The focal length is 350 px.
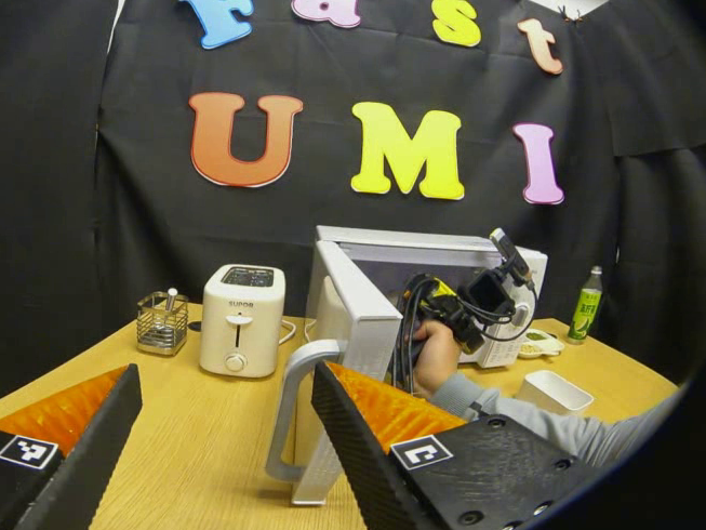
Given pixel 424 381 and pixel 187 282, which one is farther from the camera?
pixel 187 282

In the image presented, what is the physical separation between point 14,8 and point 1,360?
1.00 m

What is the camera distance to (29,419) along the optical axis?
0.06 metres

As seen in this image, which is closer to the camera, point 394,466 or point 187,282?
point 394,466

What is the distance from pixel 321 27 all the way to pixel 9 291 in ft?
3.91

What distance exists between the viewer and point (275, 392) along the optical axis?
46.1cm

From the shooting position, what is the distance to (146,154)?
0.74 metres

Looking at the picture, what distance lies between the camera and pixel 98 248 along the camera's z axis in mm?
744

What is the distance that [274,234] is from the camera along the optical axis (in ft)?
2.88

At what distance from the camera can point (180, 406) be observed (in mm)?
373

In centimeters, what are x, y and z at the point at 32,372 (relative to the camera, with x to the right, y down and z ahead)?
(-76.5, 36.5, 56.4)

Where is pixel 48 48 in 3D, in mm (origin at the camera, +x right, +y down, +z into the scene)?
(-675, -589, 415)

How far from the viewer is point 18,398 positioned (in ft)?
0.81

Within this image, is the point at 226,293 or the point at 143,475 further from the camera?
the point at 226,293

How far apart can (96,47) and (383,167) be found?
894mm

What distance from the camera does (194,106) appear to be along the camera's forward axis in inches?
30.04

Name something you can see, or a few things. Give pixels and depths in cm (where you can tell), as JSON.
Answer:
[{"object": "white microwave", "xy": [427, 251]}, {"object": "wire utensil holder", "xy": [161, 322]}, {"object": "white toaster", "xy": [241, 319], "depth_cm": 45.6}, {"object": "white box", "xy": [554, 392]}, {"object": "wooden table", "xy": [197, 487]}, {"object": "green bottle", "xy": [586, 303]}]

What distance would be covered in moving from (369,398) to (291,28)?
1077 mm
